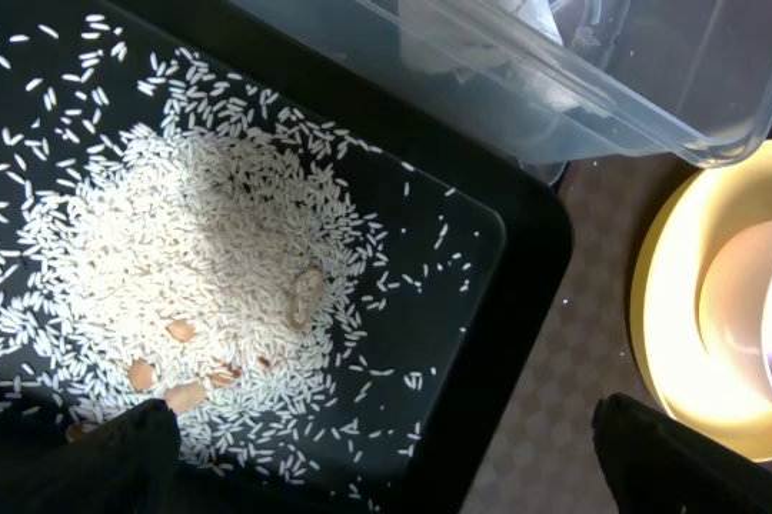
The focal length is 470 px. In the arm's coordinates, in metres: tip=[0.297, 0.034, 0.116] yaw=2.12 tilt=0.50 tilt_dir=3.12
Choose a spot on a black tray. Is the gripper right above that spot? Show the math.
Black tray: pixel (205, 23)
Where the gripper would land: (304, 321)
Gap right in the image ≈ -0.042 m
Gap up in the image ≈ 0.122 m
Image right, in the arm's axes = (cos(yaw), sin(yaw)) = (cos(2.12), sin(2.12)) = (-0.522, 0.853)
Image up, in the arm's axes = (-sin(yaw), cos(yaw)) = (-0.853, -0.522)
Move = gap right · image right + gap up · image up = -0.042 · (-0.522, 0.853) + 0.122 · (-0.853, -0.522) = (-0.082, -0.100) m
Goal = tip + move = (0.297, 0.034) + (-0.082, -0.100) = (0.215, -0.066) m
Distance to move = √((-0.082)² + (-0.100)²) = 0.129 m
Lined up (within 0.02 m)? 0.129 ≥ 0.02, so no
